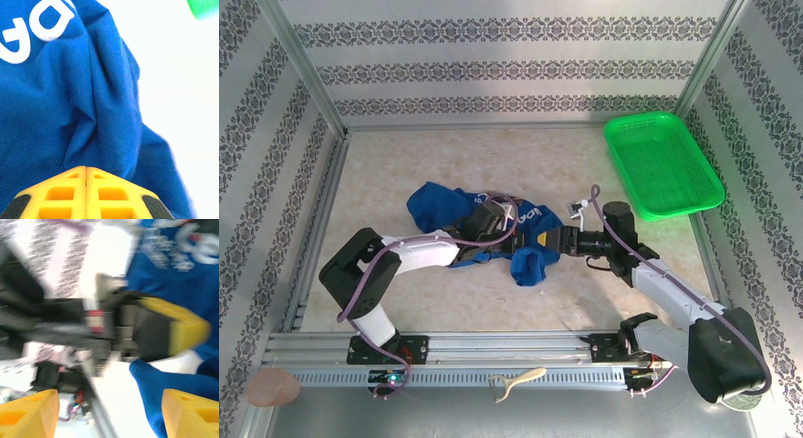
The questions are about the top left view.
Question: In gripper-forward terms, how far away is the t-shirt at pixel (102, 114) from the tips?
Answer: approx. 1.4 inches

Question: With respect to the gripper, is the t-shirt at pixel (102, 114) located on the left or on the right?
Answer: right

